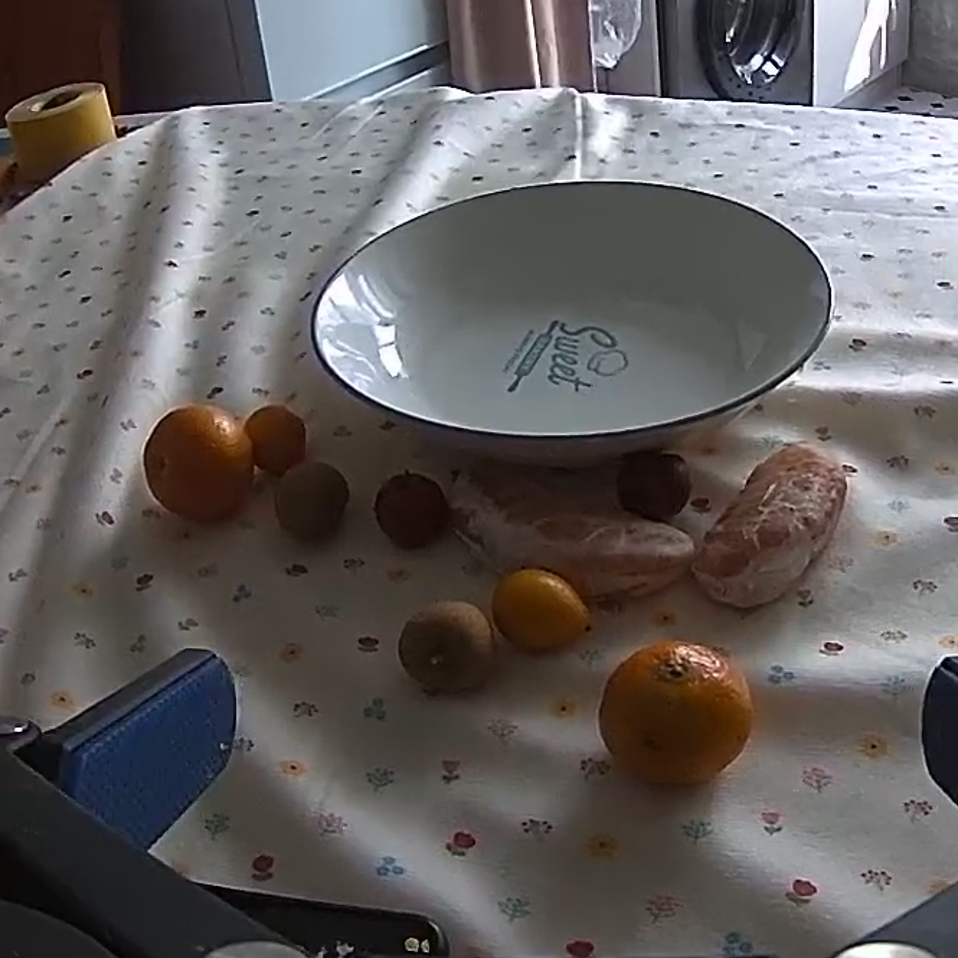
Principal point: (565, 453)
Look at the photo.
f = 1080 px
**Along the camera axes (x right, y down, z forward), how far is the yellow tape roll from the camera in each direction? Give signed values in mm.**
(-375, -201, 701)

